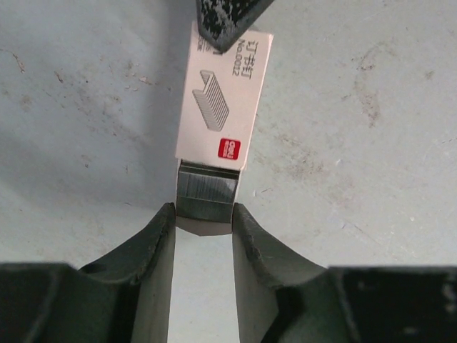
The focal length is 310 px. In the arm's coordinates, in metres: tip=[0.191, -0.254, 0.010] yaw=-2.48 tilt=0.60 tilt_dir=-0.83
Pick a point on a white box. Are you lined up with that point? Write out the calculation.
White box: at (226, 75)
Going straight down, the gripper lands at: (204, 208)
Error right in the image ≈ 0.010 m
Error up in the image ≈ 0.062 m
Image right, in the arm's axes = (cos(yaw), sin(yaw)) = (cos(-2.48), sin(-2.48)) = (-0.789, -0.614)
Image up, in the arm's axes = (-sin(yaw), cos(yaw)) = (0.614, -0.789)
Move = error right · image right + error up · image up = 0.010 · (-0.789, -0.614) + 0.062 · (0.614, -0.789) = (0.030, -0.055) m
Goal = tip + move = (0.191, -0.254) + (0.030, -0.055) = (0.221, -0.309) m
Length of the move = √(0.030² + (-0.055)²) = 0.063 m
Lined up (within 0.02 m)? 0.063 ≥ 0.02, so no
